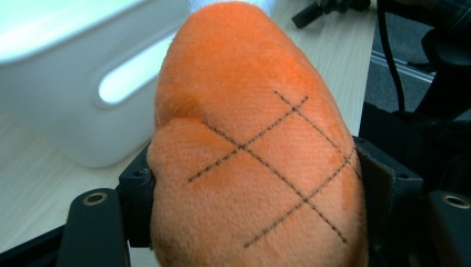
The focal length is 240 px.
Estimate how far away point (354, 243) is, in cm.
6.4
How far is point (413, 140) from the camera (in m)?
0.399
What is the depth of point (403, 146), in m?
0.393
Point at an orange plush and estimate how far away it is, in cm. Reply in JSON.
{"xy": [252, 159], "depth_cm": 6.3}
